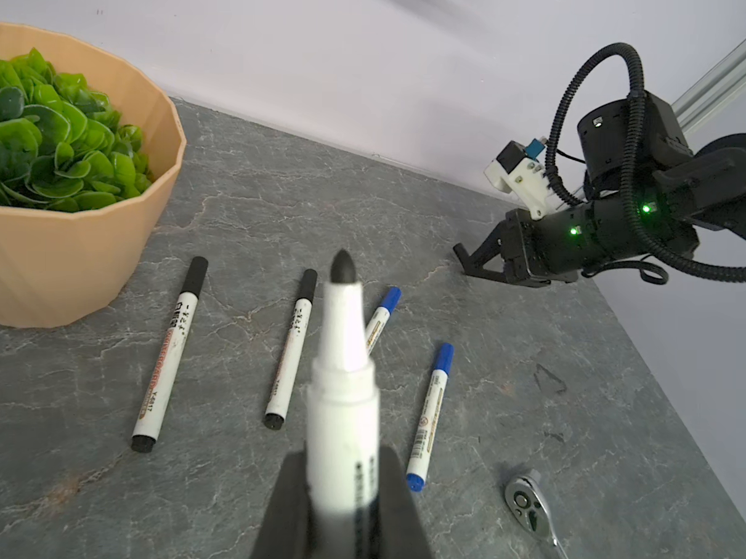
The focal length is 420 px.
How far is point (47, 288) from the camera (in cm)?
21.9
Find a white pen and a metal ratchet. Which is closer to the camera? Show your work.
White pen: pixel (147, 426), depth ~ 24.4 cm
Metal ratchet: pixel (525, 498), depth ~ 32.9 cm
Depths: 24.4 < 32.9
Answer: white pen
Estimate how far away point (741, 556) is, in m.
0.44
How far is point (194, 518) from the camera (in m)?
0.24
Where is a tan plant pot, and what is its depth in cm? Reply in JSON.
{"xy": [32, 268], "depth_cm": 20.0}
